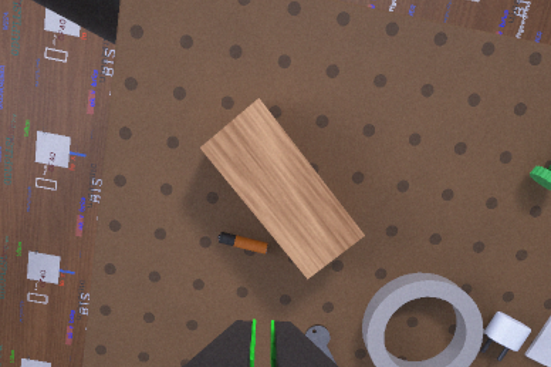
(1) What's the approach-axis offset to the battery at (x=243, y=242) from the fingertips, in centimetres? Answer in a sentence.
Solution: To be level with the battery at (x=243, y=242), the gripper must still advance 30.8 centimeters.
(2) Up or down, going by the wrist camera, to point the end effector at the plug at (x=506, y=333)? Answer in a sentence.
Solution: Judging by the wrist camera, the tool tip reaches alignment with the plug at (x=506, y=333) by moving down.
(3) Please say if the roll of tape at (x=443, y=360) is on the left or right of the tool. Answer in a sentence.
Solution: The roll of tape at (x=443, y=360) is positioned to the gripper's right.
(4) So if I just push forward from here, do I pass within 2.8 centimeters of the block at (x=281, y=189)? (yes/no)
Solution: yes
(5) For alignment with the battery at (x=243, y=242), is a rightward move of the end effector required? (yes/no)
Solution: no
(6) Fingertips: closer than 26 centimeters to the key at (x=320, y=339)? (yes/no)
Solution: no
